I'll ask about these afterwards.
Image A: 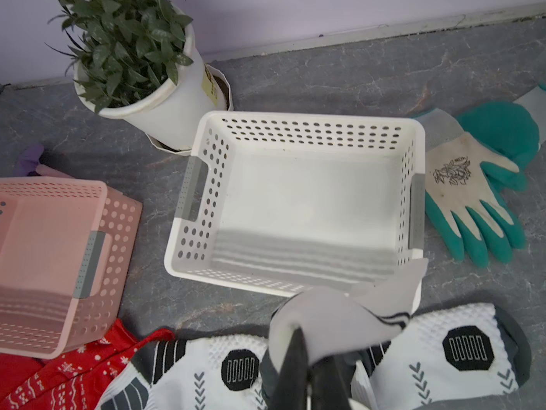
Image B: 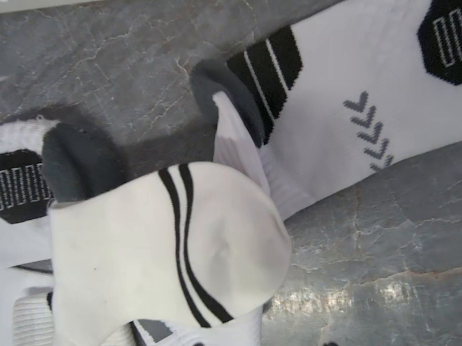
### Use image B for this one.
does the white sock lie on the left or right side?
left

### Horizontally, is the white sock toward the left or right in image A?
right

